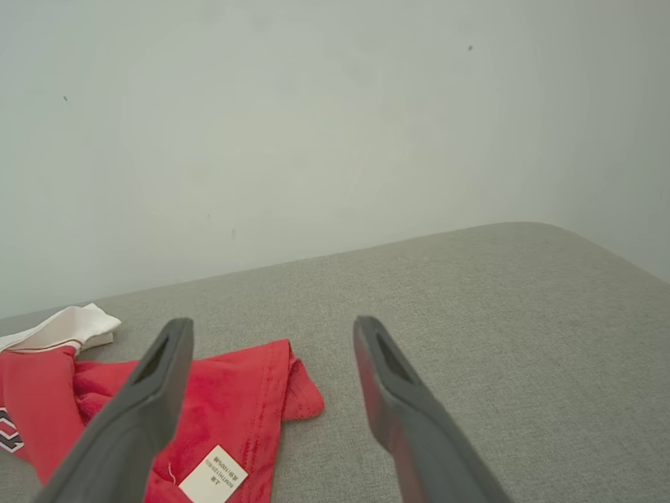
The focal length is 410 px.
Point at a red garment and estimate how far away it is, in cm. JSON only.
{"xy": [28, 397], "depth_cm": 27.4}
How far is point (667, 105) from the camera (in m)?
0.577
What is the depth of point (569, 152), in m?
0.605
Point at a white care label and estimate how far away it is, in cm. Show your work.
Location: (211, 483)
Edge pixels: (197, 466), (229, 497)
Size in pixels = √((229 − 197)² + (497 − 466)²) = 45 px
Physical size ≈ 2.5 cm
Distance = focal length × physical size ÷ size in pixels = 410 × 2.5 ÷ 45 = 22.8 cm
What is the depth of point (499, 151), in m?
0.602
